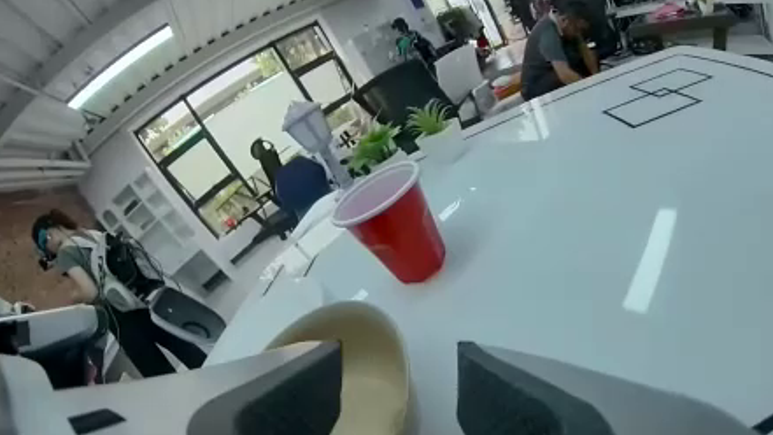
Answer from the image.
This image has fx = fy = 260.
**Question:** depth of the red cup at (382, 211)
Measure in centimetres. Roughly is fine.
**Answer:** ~17 cm

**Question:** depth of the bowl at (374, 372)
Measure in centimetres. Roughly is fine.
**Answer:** ~15 cm

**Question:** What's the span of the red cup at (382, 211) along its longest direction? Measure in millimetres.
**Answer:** ~91 mm

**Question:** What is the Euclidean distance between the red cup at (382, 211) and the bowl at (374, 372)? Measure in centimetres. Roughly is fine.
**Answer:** ~10 cm

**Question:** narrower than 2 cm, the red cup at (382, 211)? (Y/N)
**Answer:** N

